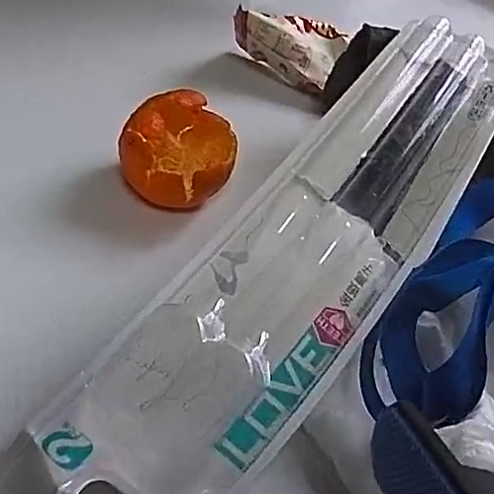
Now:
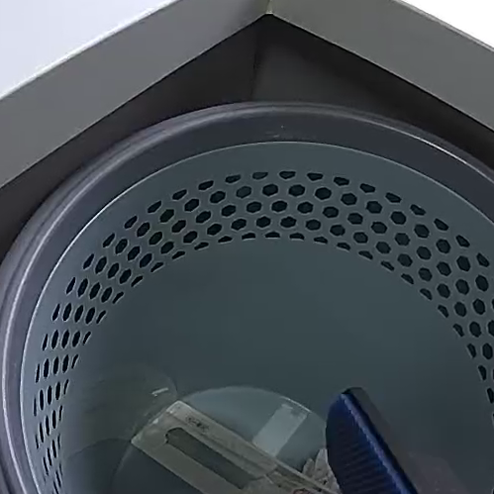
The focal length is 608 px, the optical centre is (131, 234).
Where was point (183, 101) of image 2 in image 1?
out of view
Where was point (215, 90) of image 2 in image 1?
out of view
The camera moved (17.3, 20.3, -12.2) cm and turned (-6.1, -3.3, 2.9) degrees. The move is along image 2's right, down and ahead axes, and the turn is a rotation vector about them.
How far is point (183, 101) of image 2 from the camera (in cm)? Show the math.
Match in image 1: out of view, so can't triangulate
Depth ~ 28.8 cm
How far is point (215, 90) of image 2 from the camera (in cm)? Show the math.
Match in image 1: out of view, so can't triangulate
Depth ~ 31.0 cm
